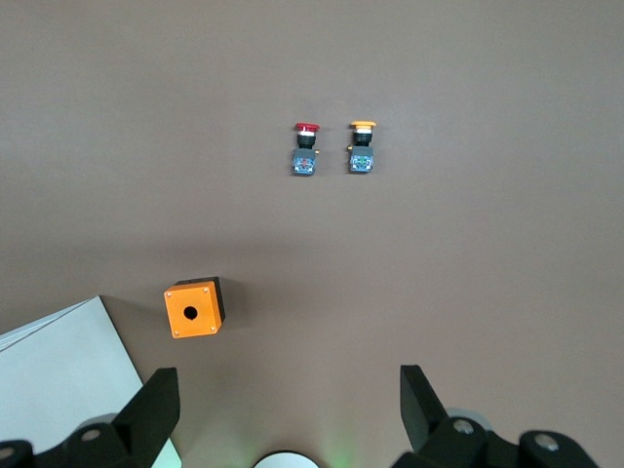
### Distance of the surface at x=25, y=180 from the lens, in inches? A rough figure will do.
24 in.

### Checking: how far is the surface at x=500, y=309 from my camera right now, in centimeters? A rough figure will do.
65 cm.

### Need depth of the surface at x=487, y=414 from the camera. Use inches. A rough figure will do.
27 in.

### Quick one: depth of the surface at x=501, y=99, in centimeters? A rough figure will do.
60 cm.

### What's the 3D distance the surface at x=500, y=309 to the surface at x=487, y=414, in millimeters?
203 mm.

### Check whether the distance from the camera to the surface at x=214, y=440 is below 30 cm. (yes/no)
No.

